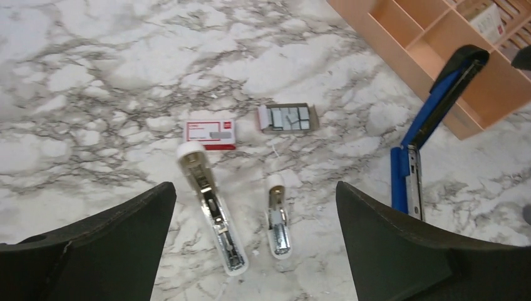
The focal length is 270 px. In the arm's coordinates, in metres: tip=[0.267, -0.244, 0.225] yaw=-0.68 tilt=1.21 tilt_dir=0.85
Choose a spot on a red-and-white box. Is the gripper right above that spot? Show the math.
Red-and-white box: pixel (213, 133)
Where the gripper would land: (242, 221)
Gap right in the picture ≈ -0.041 m
Gap up in the picture ≈ 0.113 m
Picture right, in the arm's axes = (cos(yaw), sin(yaw)) = (cos(-0.68), sin(-0.68)) = (0.778, -0.629)
Picture up, in the arm's axes = (-sin(yaw), cos(yaw)) = (0.629, 0.778)
Move = gap right × picture right + gap up × picture up = -0.041 × (0.778, -0.629) + 0.113 × (0.629, 0.778) = (0.039, 0.114) m
Target = tip + move = (0.267, -0.244) + (0.039, 0.114) = (0.306, -0.130) m
Length of the move = √(0.039² + 0.114²) = 0.120 m
Lined up (within 0.02 m)? 0.120 ≥ 0.02, so no
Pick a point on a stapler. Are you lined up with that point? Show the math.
Stapler: pixel (467, 62)
Where the gripper would land: (242, 221)
Gap right in the picture ≈ 0.230 m
Gap up in the picture ≈ 0.153 m
Picture right, in the arm's axes = (cos(yaw), sin(yaw)) = (cos(-0.68), sin(-0.68)) = (0.778, -0.629)
Picture up, in the arm's axes = (-sin(yaw), cos(yaw)) = (0.629, 0.778)
Move = gap right × picture right + gap up × picture up = 0.230 × (0.778, -0.629) + 0.153 × (0.629, 0.778) = (0.275, -0.026) m
Target = tip + move = (0.267, -0.244) + (0.275, -0.026) = (0.542, -0.270) m
Length of the move = √(0.275² + (-0.026)²) = 0.276 m
Lined up (within 0.02 m)? 0.276 ≥ 0.02, so no
